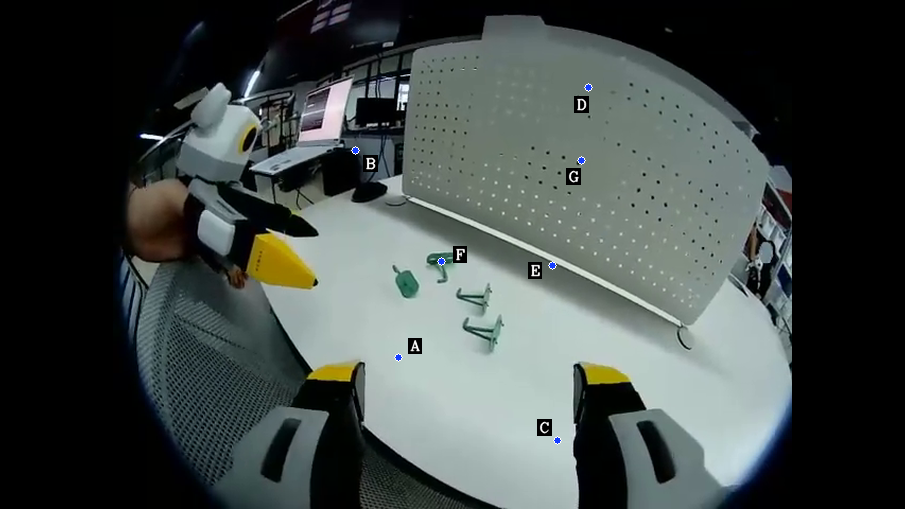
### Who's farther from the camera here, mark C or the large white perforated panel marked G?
The large white perforated panel marked G

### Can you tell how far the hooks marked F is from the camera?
Roughly 12.9 in

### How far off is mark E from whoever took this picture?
Roughly 14.7 in

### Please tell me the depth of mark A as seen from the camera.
Roughly 8.2 in

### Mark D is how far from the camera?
Roughly 8.4 in

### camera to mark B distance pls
Roughly 83.9 in

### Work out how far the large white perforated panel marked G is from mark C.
Roughly 14.0 in

